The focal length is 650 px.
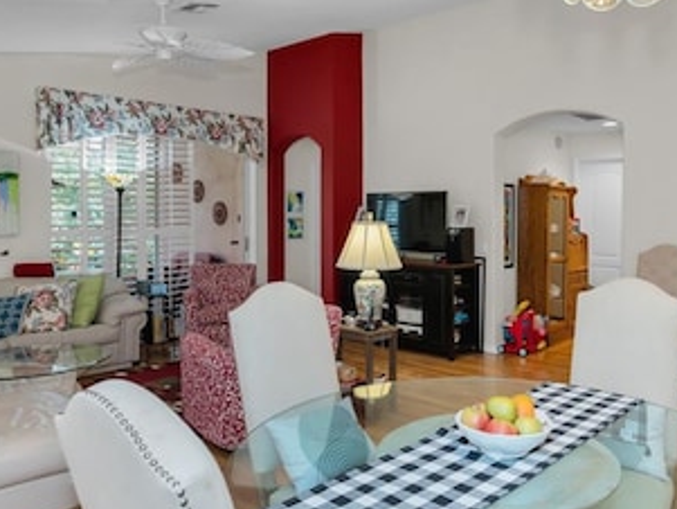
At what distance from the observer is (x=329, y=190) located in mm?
6761

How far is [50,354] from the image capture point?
4.02 meters

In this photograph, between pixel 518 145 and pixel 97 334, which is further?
pixel 518 145

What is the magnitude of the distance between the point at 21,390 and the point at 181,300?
2.97 meters

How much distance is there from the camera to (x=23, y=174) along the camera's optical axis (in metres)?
5.88

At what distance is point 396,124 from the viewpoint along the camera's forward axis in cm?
659

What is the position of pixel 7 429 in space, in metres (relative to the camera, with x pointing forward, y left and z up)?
(3.00, 1.45, -0.78)

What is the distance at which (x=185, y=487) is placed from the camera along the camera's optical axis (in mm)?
887

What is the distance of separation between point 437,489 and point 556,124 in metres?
6.95

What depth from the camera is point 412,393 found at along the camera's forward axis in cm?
254

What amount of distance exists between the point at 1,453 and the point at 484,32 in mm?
4927

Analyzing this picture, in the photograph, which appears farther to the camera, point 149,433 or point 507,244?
point 507,244

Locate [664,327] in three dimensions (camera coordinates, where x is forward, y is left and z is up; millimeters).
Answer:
(2350, -1221, -274)

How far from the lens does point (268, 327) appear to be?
98.9 inches

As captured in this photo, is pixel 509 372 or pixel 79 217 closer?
pixel 509 372

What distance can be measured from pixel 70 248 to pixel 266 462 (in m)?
4.97

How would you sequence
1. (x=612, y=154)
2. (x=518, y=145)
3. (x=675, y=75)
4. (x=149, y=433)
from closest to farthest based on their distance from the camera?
(x=149, y=433), (x=675, y=75), (x=518, y=145), (x=612, y=154)

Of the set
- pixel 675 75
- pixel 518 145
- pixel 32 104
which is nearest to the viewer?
pixel 675 75

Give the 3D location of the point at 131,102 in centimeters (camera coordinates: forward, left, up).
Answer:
(642, 196, 145)

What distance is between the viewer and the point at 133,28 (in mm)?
5251

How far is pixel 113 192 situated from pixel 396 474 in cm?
553

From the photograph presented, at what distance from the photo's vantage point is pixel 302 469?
1746 mm

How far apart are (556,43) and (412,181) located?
1.88m
